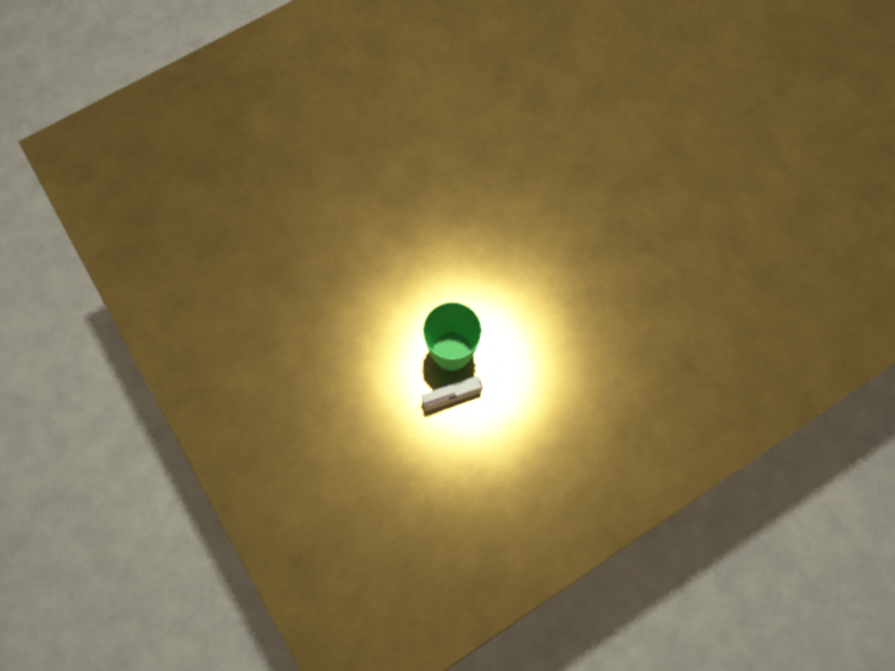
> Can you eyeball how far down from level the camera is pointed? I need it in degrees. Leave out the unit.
75
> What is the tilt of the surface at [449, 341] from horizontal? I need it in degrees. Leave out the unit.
1
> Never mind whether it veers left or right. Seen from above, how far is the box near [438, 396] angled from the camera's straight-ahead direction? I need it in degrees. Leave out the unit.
71
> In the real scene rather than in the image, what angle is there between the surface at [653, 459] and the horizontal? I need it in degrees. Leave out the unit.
0
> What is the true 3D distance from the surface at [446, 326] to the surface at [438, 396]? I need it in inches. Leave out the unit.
3.8
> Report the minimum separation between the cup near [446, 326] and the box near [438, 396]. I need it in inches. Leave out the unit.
0.7
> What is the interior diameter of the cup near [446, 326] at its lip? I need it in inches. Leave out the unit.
2.8
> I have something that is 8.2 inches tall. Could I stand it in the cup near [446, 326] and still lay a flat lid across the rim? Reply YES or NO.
NO
